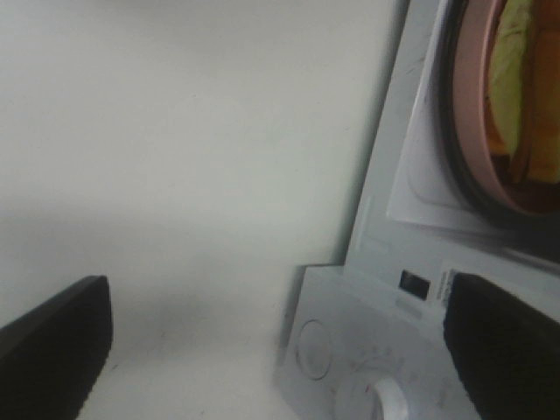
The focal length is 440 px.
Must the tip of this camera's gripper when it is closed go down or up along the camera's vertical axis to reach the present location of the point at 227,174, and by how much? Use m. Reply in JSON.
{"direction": "up", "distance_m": 0.043}

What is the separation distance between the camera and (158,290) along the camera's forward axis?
0.28 meters

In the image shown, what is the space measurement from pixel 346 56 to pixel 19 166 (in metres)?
0.22

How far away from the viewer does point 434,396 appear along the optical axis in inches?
8.39

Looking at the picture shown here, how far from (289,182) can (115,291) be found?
0.436 ft

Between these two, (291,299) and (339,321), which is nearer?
(339,321)

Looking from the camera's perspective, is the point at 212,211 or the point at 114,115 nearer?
the point at 114,115

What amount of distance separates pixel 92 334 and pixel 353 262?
8.76 inches

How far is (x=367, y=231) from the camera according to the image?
0.976ft

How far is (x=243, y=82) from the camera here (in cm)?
28.0

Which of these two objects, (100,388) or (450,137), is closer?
(100,388)

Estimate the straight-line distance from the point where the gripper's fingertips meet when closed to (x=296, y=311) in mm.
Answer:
223

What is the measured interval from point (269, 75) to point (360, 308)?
15.9 centimetres

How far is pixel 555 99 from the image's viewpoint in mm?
294

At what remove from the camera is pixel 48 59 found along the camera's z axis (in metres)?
0.23

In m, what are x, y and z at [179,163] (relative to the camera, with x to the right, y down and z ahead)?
(-0.062, -0.018, 0.269)

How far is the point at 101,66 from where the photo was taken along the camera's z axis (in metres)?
0.24

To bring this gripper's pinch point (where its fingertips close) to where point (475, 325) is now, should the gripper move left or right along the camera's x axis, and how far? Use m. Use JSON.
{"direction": "right", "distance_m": 0.047}

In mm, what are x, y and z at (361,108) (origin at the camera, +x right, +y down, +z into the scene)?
(61, -64, 328)

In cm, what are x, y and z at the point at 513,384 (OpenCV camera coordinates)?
(4.9, 4.0, 9.3)

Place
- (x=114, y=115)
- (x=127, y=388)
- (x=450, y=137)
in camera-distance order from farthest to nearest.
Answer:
(x=450, y=137) → (x=127, y=388) → (x=114, y=115)

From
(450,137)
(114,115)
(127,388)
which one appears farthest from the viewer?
(450,137)

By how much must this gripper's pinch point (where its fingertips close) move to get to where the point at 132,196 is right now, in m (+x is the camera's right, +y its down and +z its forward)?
(-0.087, -0.029, 0.138)

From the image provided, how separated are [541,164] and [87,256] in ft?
1.01

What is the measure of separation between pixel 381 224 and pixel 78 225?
184mm

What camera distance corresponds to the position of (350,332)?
268 mm

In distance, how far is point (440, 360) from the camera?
0.21 m
